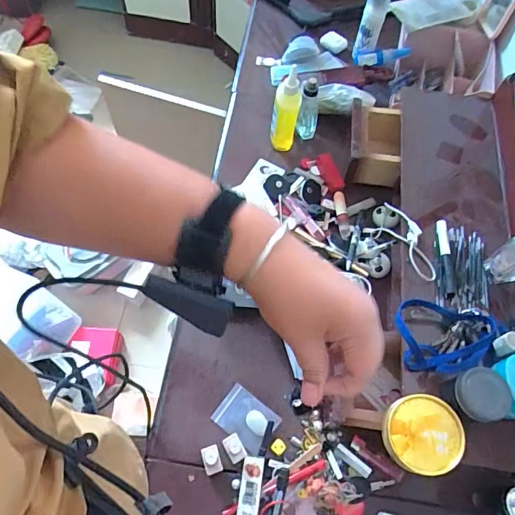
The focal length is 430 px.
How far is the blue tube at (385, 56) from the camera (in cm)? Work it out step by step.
Edge pixels: (353, 58), (410, 53)
True span ≈ 11.8 cm
Apparent span = √((410 - 353)² + (58 - 53)²) = 57 px
Distance = focal length × true span / apparent span = 430 × 11.8 / 57 = 89.0 cm
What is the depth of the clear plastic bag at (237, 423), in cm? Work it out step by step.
Edge pixels: (228, 392), (275, 430)
True span ≈ 8.4 cm
Apparent span = √((275 - 228)² + (430 - 392)²) = 60 px
Distance = focal length × true span / apparent span = 430 × 8.4 / 60 = 60.2 cm
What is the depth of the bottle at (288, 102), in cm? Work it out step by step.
Edge pixels: (293, 64), (279, 151)
True span ≈ 15.6 cm
Apparent span = √((293 - 279)² + (151 - 64)²) = 88 px
Distance = focal length × true span / apparent span = 430 × 15.6 / 88 = 76.2 cm
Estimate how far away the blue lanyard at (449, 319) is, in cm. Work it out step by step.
Edge pixels: (397, 331), (501, 331)
True span ≈ 13.2 cm
Apparent span = 501 - 397 = 104 px
Distance = focal length × true span / apparent span = 430 × 13.2 / 104 = 54.6 cm
